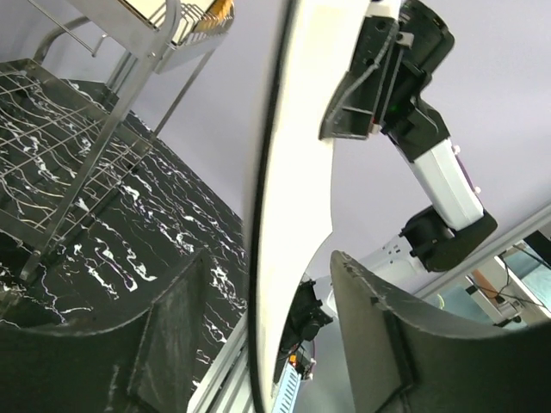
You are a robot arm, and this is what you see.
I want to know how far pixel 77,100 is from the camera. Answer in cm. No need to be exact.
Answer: Approximately 69 cm
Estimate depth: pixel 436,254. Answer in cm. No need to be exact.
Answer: Approximately 54 cm
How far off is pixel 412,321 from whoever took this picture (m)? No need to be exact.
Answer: Approximately 0.07 m
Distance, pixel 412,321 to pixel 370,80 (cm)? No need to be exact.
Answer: Approximately 27 cm
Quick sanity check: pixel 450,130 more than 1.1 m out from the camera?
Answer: No
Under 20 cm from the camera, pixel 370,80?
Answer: No
